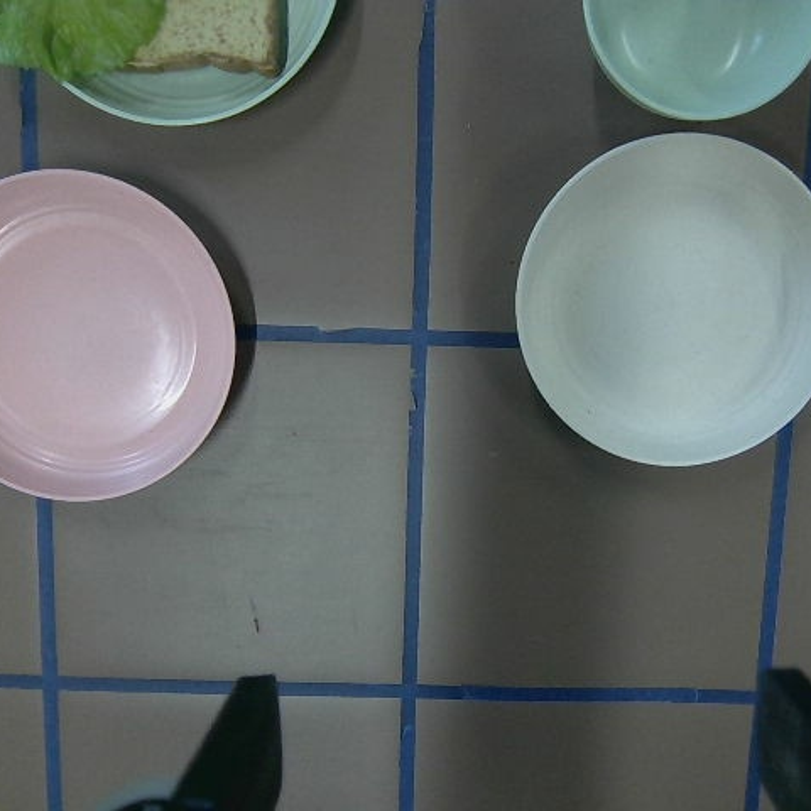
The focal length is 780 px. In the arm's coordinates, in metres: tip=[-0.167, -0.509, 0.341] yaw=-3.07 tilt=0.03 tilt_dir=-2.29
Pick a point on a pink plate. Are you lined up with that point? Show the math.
Pink plate: at (70, 320)
Going straight down, the gripper lands at: (464, 447)
Offset right in the picture ≈ -0.247 m
Offset up in the picture ≈ 0.089 m
Picture right, in the arm's axes = (cos(yaw), sin(yaw)) = (cos(-3.07), sin(-3.07)) = (-0.997, -0.072)
Picture up, in the arm's axes = (-sin(yaw), cos(yaw)) = (0.072, -0.997)
Move = offset right × picture right + offset up × picture up = -0.247 × (-0.997, -0.072) + 0.089 × (0.072, -0.997) = (0.253, -0.071) m
New position = tip + move = (-0.167, -0.509) + (0.253, -0.071) = (0.086, -0.580) m
Distance to move = √(0.253² + (-0.071)²) = 0.263 m
Lined up (within 0.02 m)? 0.263 ≥ 0.02, so no
